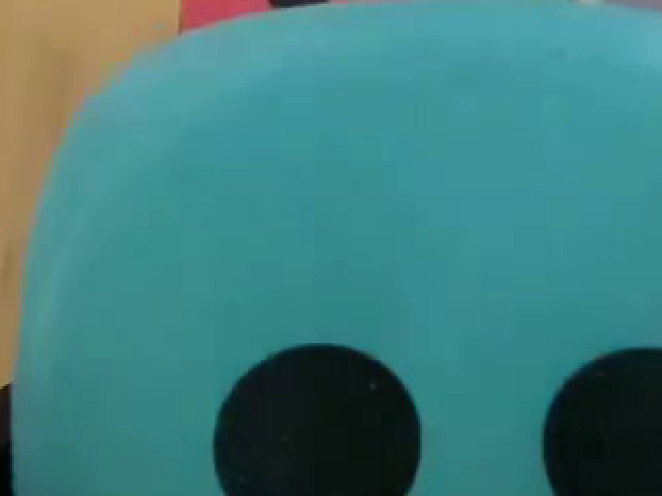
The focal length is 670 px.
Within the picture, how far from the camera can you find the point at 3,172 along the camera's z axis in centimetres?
22.6

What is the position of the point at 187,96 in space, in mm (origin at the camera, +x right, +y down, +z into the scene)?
(-12, -13, 57)

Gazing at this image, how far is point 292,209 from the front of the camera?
0.06 metres

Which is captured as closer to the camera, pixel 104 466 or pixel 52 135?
pixel 104 466

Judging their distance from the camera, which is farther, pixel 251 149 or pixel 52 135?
pixel 52 135

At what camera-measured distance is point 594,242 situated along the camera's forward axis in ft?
0.18

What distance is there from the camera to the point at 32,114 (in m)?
0.23

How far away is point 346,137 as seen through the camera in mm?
56

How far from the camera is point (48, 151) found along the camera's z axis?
0.23 meters

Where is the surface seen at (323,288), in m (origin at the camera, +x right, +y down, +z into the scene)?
(-0.001, 0.003, 0.057)

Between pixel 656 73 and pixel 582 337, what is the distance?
0.077ft

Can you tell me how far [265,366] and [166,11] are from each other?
0.22m

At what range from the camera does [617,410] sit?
0.06m

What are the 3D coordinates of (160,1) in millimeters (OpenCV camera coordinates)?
(-62, -90, 246)

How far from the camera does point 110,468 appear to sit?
5.9cm

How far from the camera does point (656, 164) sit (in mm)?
56

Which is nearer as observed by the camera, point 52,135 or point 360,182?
point 360,182

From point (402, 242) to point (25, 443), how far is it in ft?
0.13

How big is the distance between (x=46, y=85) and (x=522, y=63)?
21.3 cm

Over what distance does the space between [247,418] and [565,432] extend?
0.03 m
